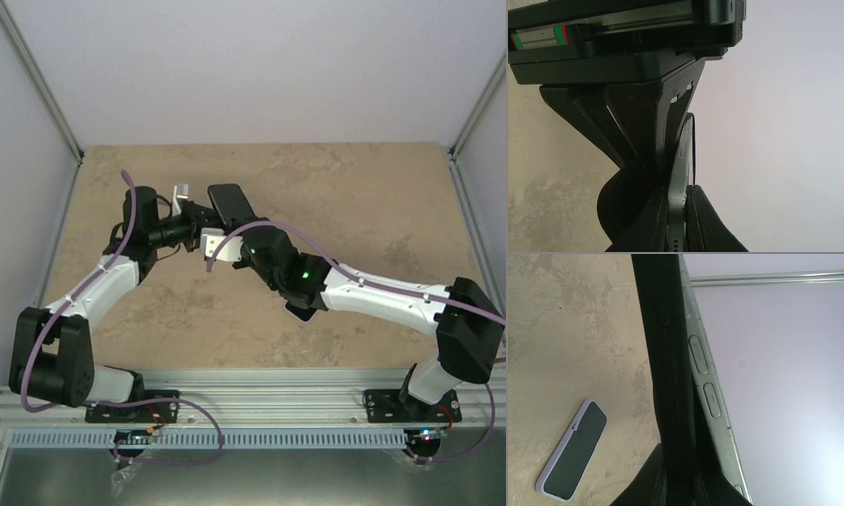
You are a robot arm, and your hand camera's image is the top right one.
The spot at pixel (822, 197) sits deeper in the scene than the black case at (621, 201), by 364 millimeters.
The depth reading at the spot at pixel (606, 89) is 71 millimeters.
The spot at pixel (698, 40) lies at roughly 73 millimeters from the camera.
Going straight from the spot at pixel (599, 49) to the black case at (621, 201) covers 59 millimeters.
